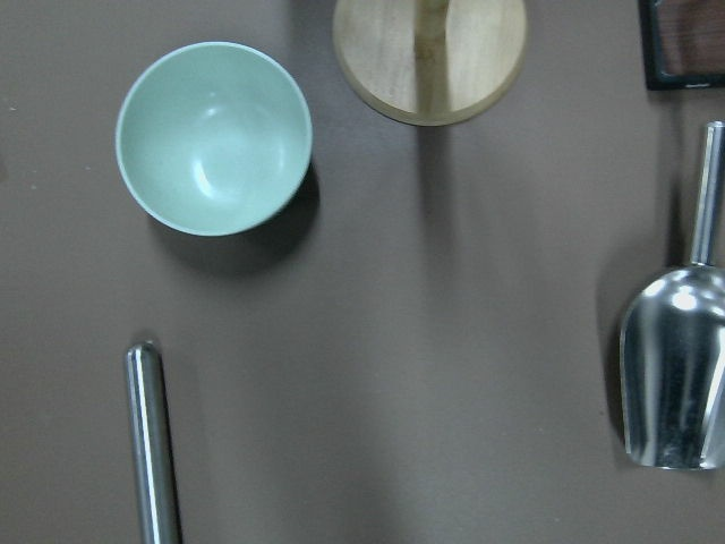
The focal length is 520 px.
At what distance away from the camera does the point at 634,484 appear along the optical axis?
0.374 metres

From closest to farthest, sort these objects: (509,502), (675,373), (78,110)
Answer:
(675,373) < (509,502) < (78,110)

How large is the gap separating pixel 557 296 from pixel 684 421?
0.116m

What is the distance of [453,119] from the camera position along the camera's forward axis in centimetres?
39.6

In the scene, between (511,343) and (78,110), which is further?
(78,110)

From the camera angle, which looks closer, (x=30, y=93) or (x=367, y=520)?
(x=367, y=520)

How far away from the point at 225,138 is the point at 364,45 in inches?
5.00

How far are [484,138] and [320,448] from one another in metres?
0.263

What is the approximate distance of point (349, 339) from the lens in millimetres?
393

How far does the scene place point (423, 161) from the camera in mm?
400

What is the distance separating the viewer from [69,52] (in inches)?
16.59

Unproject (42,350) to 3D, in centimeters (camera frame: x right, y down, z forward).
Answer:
(-24.9, 6.2, 40.4)

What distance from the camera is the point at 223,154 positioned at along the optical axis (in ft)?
1.319

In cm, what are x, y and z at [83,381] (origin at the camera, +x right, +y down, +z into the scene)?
(-21.5, 8.5, 40.1)

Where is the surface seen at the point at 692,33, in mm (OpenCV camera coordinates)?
(246, -177, 390)

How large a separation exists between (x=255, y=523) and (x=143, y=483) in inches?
3.37

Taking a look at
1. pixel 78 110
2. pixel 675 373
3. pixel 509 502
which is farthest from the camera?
pixel 78 110

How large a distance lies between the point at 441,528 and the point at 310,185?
0.890ft

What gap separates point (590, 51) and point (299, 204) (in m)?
0.251

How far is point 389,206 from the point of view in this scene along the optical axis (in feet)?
1.308

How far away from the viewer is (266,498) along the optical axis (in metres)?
0.387

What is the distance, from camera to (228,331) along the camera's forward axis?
39.8 centimetres

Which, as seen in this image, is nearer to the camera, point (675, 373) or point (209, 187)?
point (675, 373)
